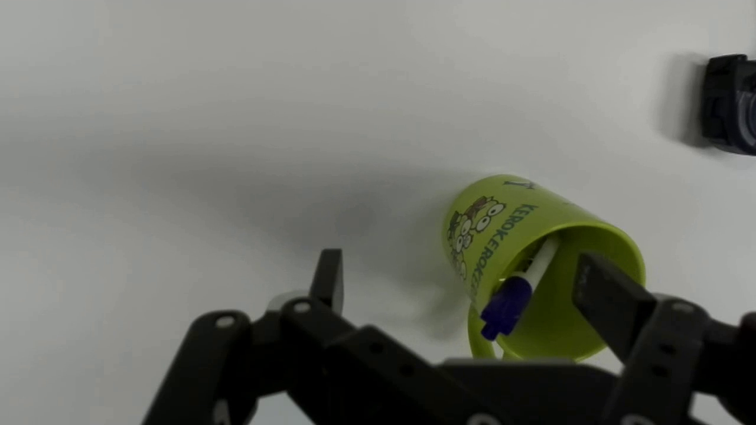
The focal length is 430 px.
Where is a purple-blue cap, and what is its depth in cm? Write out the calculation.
Pixel: (502, 311)
Opposite edges: (490, 300), (519, 317)
Size in pixels = √((519 − 490)² + (317 − 300)²) = 34 px
Real size ≈ 1.5 cm
Depth = focal length × real size ÷ size in pixels = 430 × 1.5 ÷ 34 = 19.0 cm
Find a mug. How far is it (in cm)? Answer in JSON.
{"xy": [508, 213], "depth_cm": 23.8}
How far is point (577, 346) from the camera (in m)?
0.24
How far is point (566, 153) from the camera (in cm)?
29.6
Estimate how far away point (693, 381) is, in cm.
8.3
